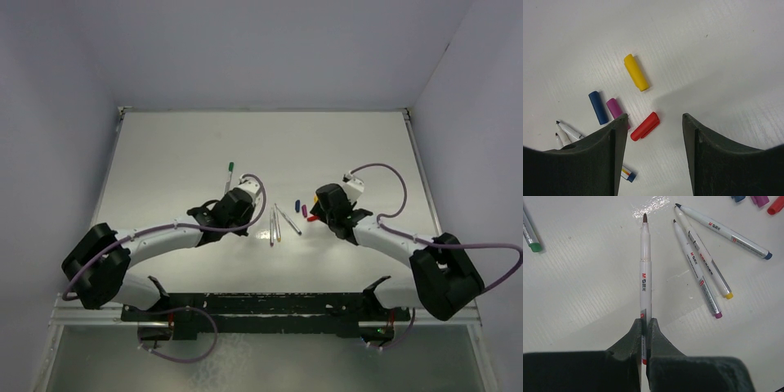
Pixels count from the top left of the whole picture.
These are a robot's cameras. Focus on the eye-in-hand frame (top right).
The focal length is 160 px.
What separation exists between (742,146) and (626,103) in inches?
5.60

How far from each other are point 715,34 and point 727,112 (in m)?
0.077

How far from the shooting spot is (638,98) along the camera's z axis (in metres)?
0.187

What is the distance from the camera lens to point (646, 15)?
171 millimetres

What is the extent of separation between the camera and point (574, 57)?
205mm

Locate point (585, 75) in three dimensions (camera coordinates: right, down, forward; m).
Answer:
(-0.091, -0.031, 0.204)

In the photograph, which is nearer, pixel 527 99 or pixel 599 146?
pixel 599 146

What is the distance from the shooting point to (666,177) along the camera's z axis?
19.0 cm

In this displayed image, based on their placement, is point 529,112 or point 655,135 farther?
point 529,112

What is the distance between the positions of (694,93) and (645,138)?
0.079 meters

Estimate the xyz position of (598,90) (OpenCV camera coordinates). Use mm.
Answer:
(-72, -12, 201)

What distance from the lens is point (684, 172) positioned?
0.183 meters

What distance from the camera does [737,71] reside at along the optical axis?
15.4cm

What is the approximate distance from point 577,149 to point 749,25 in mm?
168

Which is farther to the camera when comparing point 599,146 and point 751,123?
point 751,123

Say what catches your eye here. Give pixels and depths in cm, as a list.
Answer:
- yellow cap (636, 72): 17.4 cm
- red cap (645, 126): 18.0 cm

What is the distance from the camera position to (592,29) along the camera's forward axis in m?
0.192

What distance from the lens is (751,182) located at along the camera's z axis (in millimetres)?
47
